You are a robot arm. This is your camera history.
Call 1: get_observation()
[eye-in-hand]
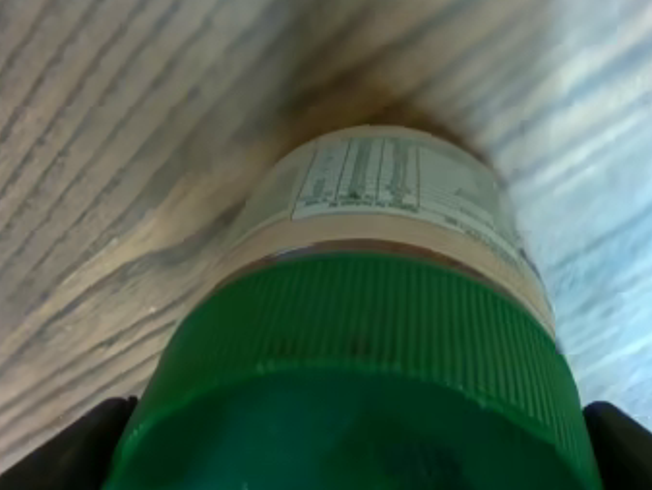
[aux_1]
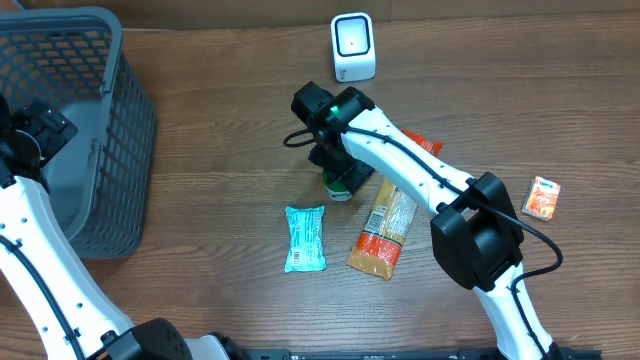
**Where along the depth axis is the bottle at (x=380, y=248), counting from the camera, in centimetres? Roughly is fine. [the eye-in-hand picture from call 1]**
9 cm

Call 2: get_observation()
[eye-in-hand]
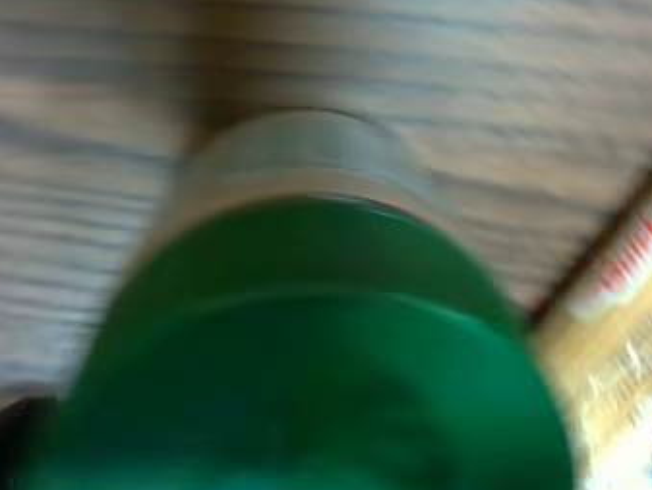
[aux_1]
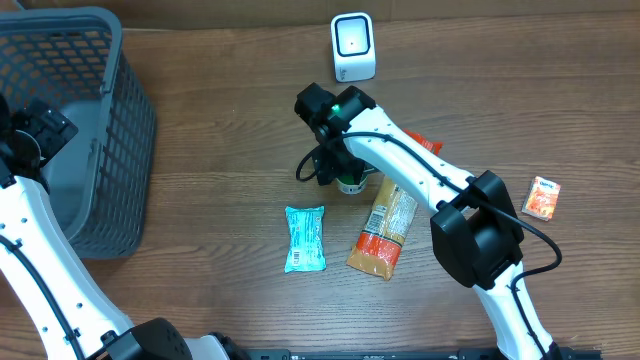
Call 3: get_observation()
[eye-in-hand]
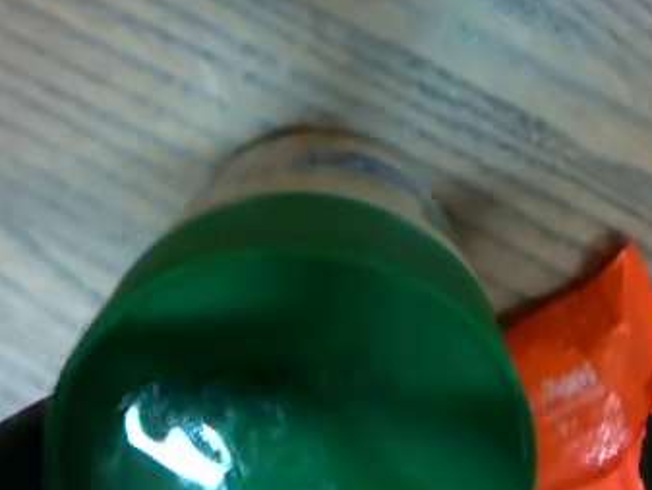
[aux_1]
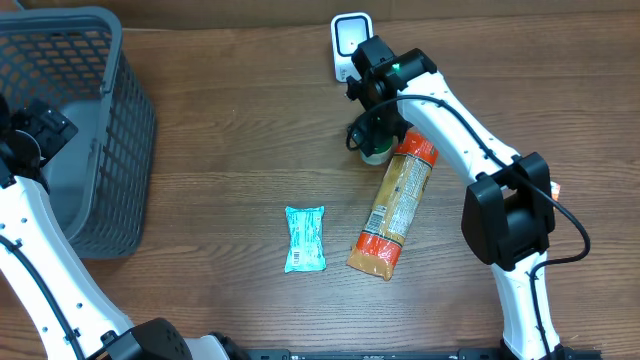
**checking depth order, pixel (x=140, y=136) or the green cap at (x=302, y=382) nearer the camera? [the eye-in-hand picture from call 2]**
the green cap at (x=302, y=382)

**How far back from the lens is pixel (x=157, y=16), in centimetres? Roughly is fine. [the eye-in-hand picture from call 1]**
14 cm

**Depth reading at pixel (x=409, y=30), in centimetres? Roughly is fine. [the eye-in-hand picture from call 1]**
13 cm

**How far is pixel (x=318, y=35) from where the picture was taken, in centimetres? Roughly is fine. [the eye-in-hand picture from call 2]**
13 cm

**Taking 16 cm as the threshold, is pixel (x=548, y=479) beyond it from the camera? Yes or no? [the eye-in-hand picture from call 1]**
no

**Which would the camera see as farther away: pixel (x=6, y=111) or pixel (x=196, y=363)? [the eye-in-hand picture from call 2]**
pixel (x=6, y=111)

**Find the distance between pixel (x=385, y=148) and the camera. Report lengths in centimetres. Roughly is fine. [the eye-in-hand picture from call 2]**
14 cm

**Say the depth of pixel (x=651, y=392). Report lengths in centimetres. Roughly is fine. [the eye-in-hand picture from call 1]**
17 cm

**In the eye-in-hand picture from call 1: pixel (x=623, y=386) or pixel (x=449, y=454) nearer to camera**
pixel (x=449, y=454)

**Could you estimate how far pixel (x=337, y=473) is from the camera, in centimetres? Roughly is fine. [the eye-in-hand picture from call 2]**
7 cm

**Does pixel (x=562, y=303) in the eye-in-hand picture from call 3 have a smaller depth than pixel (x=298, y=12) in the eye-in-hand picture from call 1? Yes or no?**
no

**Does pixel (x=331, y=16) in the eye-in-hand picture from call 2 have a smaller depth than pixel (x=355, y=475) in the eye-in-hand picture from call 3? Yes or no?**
no

